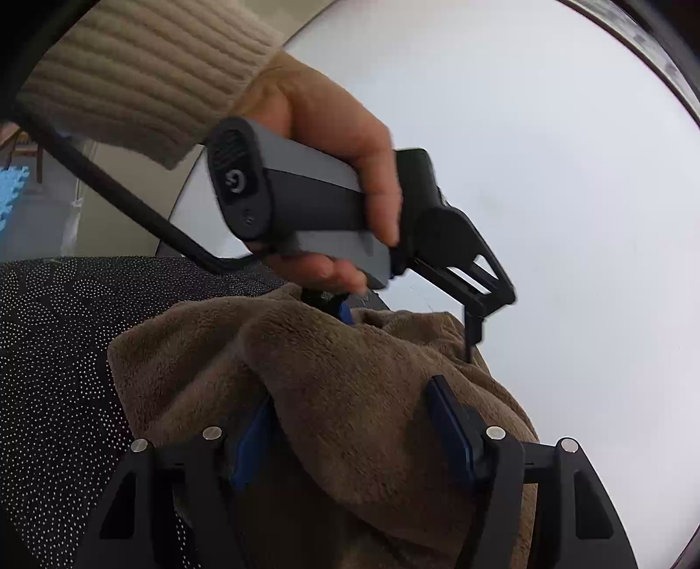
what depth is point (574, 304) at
The camera is 408 mm from point (574, 304).
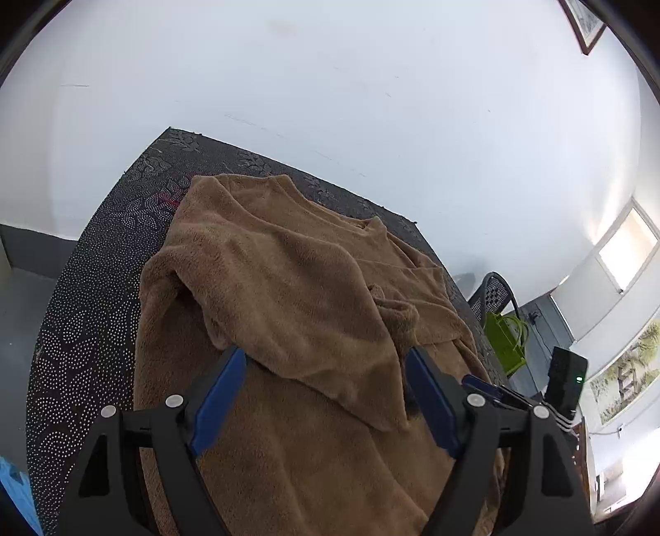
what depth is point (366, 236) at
The camera is 471 mm from point (366, 236).
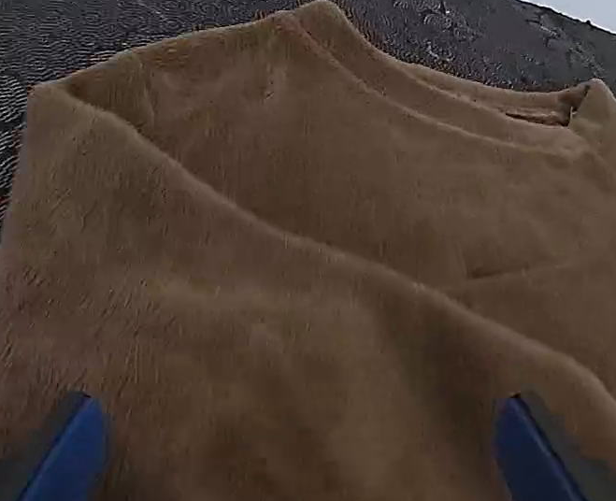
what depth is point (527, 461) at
The camera is 94 mm from point (527, 461).
